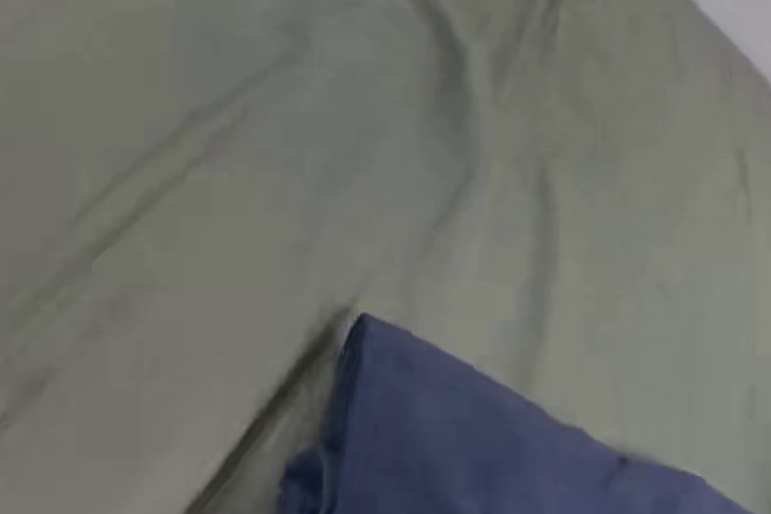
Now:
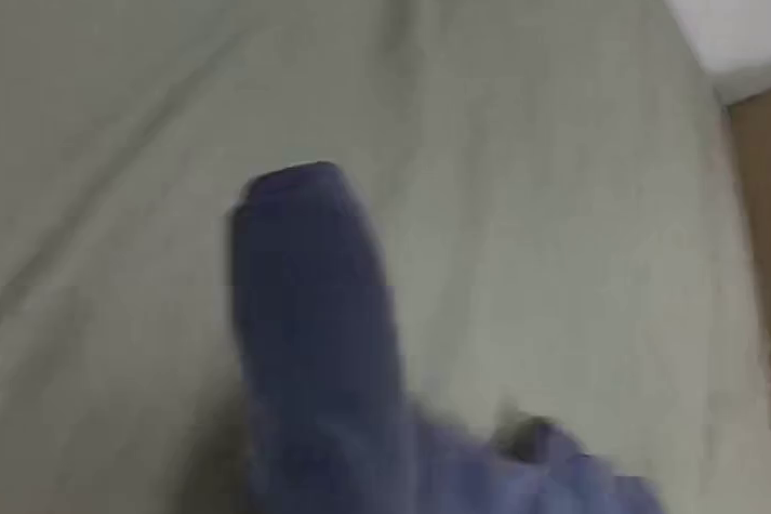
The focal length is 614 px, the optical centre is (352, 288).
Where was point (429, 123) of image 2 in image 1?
[490, 161]
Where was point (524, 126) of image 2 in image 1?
[597, 168]
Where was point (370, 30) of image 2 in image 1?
[421, 84]
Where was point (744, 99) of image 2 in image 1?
out of view
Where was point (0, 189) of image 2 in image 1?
[75, 190]
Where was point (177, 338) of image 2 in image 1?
[231, 322]
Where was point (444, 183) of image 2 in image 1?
[510, 212]
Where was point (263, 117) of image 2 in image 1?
[317, 148]
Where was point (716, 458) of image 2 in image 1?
out of view
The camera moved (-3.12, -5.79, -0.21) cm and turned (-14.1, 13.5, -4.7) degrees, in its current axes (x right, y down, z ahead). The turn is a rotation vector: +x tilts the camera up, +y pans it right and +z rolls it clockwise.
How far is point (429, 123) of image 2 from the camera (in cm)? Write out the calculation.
Same point in image 1: (490, 161)
Lens distortion: small
Without the rotation = (490, 161) rotated by (14.1, -13.5, 4.7) degrees = (365, 4)
Shift in y = 4 - 123 = -119 px
Pixels from centre = 4 - 288 = -284 px
Depth = (focal length × move down - pixels from centre × move ahead) / shift = (614 × (-5.79) - (-284) × (-0.21)) / (-119) = (-3555.06 - 59.64) / (-119) = -3614.7 / (-119) = 30.4 cm
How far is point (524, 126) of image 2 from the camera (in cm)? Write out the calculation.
Same point in image 1: (597, 168)
Lens distortion: too large to triangulate
Depth by eye ≈ 38.2 cm
